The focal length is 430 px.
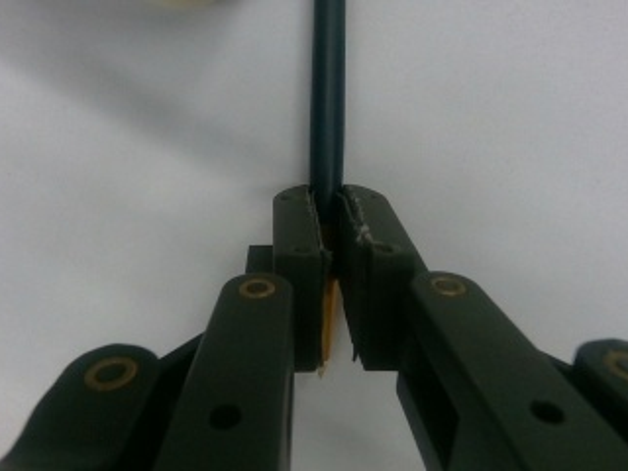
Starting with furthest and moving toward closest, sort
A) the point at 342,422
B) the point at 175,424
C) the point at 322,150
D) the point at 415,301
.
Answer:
1. the point at 342,422
2. the point at 322,150
3. the point at 415,301
4. the point at 175,424

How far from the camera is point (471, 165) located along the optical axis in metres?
0.106

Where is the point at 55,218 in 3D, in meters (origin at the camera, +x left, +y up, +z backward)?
(0.068, 0.004, -0.109)

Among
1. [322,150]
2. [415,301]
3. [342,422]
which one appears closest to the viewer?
[415,301]

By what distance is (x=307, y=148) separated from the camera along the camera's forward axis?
0.104 metres

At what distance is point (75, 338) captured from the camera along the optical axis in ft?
0.376

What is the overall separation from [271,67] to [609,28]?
0.079m

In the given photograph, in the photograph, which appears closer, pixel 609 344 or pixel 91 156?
pixel 609 344

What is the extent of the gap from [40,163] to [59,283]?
32 mm

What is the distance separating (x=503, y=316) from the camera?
0.218 feet

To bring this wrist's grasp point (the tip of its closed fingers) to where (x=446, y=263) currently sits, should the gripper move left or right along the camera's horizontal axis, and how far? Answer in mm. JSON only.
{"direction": "right", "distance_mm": 30}

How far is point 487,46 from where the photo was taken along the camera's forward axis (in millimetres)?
101

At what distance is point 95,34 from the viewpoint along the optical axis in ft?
0.330

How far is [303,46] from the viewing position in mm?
101

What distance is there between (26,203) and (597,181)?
145 millimetres

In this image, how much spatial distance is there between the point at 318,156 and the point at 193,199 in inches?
1.35

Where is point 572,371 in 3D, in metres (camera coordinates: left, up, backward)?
(-0.037, -0.020, -0.063)

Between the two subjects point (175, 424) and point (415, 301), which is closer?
point (175, 424)

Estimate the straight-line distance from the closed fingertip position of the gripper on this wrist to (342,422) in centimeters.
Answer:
4.6

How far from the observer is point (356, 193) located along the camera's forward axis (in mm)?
95

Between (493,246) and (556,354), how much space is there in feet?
0.112

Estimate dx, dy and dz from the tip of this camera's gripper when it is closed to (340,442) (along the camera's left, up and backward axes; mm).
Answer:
(-3, -51, -6)

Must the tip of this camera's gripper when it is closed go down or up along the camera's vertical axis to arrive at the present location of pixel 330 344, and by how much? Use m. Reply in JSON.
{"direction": "down", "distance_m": 0.023}

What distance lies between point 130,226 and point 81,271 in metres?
0.019

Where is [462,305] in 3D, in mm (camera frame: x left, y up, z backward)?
(-23, -11, -69)

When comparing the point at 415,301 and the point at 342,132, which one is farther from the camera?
the point at 342,132

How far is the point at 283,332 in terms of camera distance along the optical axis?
0.061m
